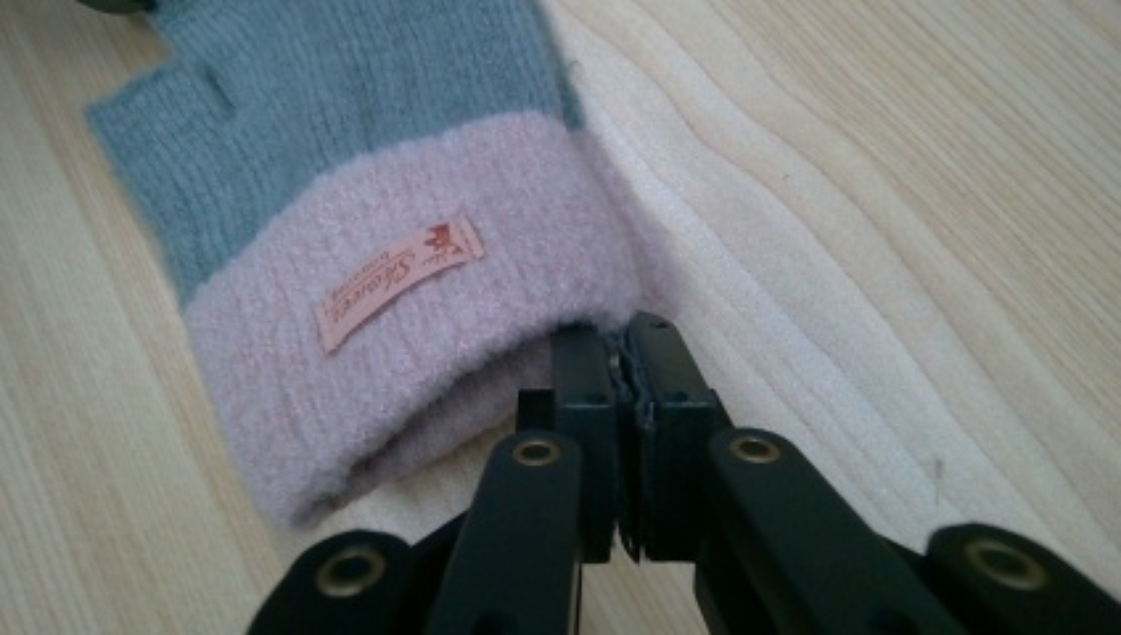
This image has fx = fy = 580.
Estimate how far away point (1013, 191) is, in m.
0.15
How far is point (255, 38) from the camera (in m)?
0.15
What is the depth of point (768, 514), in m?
0.06
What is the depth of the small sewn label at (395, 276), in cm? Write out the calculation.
Real span ~ 3.4 cm
Opposite edges: (321, 324), (472, 227)
Span in the image = sqrt((472 - 321)**2 + (324 - 227)**2) = 179 px
Depth = focal length * real span / span in the image = 580 * 3.4 / 179 = 11.0 cm
